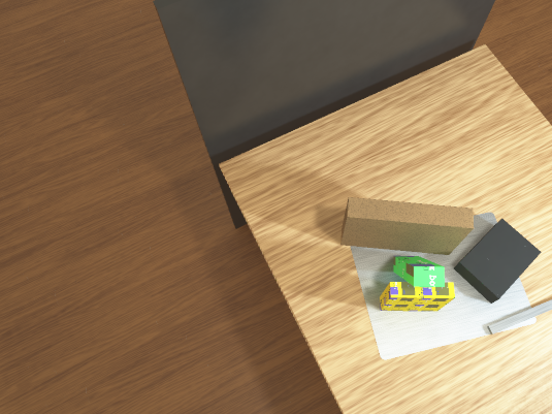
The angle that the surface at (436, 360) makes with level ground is 0 degrees.
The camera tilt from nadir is 21 degrees.
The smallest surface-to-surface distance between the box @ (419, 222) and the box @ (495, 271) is 1 inch.
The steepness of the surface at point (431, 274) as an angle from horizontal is 21 degrees.
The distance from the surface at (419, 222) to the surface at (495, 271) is 10 inches.
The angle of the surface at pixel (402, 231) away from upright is 0 degrees.
